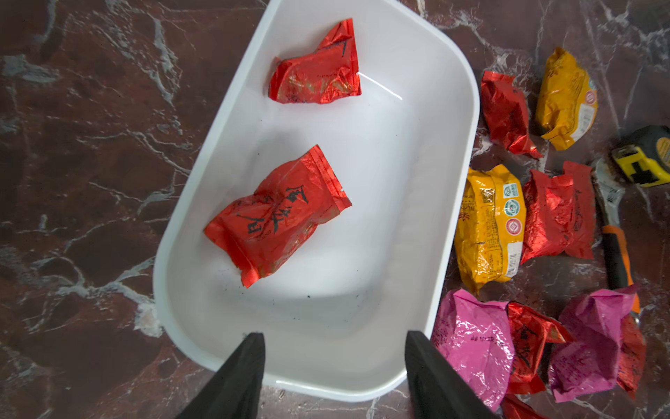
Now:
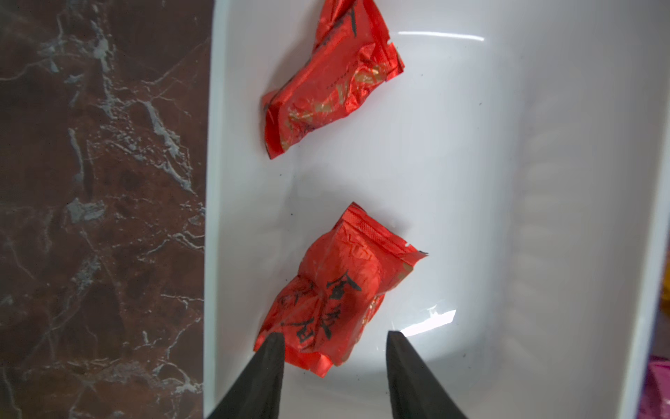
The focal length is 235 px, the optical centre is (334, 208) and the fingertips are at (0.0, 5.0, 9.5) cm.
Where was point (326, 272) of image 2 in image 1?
[288, 181]
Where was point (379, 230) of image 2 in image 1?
[328, 171]
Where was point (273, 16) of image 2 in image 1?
[300, 17]
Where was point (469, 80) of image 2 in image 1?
[393, 119]
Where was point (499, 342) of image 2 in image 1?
[381, 286]
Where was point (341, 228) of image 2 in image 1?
[305, 157]
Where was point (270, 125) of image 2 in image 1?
[276, 76]
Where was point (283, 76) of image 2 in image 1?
[291, 55]
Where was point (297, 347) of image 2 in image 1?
[243, 237]
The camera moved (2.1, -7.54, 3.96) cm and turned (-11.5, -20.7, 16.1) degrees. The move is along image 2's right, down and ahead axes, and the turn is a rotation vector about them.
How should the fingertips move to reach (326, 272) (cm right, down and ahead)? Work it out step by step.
In image 1: (288, 181)
Lens distortion: small
Corrected for the turn = (288, 181) rotated by (11.5, 20.7, -16.1) degrees = (360, 134)
Parallax in y = 134 - 272 = -138 px
Pixels from centre = 134 - 208 = -74 px
Depth = (focal length * move down - pixels from centre * move ahead) / parallax = (235 * (-7.54) - (-74) * 3.96) / (-138) = (-1771.9 - (-293.04)) / (-138) = -1478.86 / (-138) = 10.7 cm
Right of the camera: about -0.3 cm
Down from the camera: about 2.7 cm
Offset = (right, down, depth) - fingertips = (-0.3, 2.7, 10.7) - (0.0, 5.0, 9.5) = (-0.3, -2.3, 1.2) cm
Between the fingers? no
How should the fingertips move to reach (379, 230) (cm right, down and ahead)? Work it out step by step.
In image 1: (328, 171)
Lens distortion: small
Corrected for the turn = (328, 171) rotated by (11.5, 20.7, -16.1) degrees = (398, 108)
Parallax in y = 108 - 230 = -122 px
Pixels from centre = 108 - 208 = -100 px
Depth = (focal length * move down - pixels from centre * move ahead) / parallax = (235 * (-7.54) - (-100) * 3.96) / (-122) = (-1771.9 - (-396)) / (-122) = -1375.9 / (-122) = 11.3 cm
Right of the camera = (x - centre x) * depth / focal length = (379 - 334) * 11.3 / 235 = 2.2 cm
Down from the camera = (y - centre y) * depth / focal length = (230 - 208) * 11.3 / 235 = 1.1 cm
Offset = (right, down, depth) - fingertips = (2.2, 1.1, 11.3) - (0.0, 5.0, 9.5) = (2.2, -3.9, 1.8) cm
Between the fingers? no
